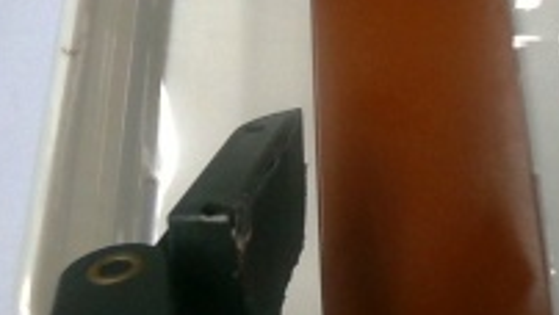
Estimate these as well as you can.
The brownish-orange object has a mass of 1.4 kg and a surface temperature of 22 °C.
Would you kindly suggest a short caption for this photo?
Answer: Dark gripper finger beside a brownish-orange strip
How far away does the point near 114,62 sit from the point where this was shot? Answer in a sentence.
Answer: The photo places the point near 114,62 at a depth of 18.6cm.
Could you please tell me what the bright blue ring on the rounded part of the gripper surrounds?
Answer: The ring is actually brass-coloured rather than bright blue, and it surrounds a hole.
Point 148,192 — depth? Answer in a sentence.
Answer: Measured from the camera, point 148,192 is 19.4cm away.
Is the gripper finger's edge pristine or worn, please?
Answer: Worn and chipped
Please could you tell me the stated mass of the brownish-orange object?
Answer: 1.4 kg
